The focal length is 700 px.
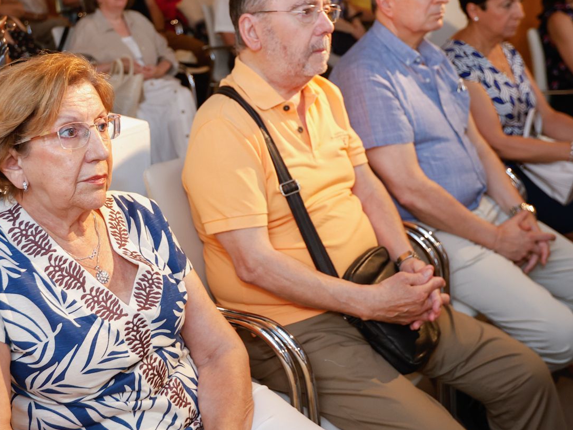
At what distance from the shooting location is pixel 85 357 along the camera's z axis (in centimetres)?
116

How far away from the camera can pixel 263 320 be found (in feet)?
5.10

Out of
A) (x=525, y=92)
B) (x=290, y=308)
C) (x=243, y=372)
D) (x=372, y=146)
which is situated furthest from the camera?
(x=525, y=92)

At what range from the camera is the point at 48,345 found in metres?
1.14

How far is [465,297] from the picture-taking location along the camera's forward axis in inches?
80.5

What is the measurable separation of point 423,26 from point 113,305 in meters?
1.40

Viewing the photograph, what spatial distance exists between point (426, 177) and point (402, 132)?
163mm

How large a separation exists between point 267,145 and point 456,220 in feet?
2.43

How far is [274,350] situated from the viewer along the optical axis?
154 cm

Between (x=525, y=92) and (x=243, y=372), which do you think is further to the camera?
(x=525, y=92)

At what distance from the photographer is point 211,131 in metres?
1.59

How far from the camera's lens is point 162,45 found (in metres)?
4.11

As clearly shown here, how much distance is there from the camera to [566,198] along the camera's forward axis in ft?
8.53

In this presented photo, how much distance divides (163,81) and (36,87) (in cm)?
268

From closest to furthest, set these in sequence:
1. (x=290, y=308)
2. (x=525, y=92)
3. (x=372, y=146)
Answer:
(x=290, y=308), (x=372, y=146), (x=525, y=92)

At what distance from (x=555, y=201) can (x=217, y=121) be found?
5.14 feet

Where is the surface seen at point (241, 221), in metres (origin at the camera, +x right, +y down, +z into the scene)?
(-0.10, 0.02, 1.56)

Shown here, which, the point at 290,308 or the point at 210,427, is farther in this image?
the point at 290,308

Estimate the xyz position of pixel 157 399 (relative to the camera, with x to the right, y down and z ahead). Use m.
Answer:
(-0.24, 0.34, 1.27)

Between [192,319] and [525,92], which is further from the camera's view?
[525,92]

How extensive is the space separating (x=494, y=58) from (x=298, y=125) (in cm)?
129

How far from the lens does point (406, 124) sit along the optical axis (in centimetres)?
204

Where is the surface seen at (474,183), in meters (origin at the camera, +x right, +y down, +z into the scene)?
(0.60, -0.10, 2.24)
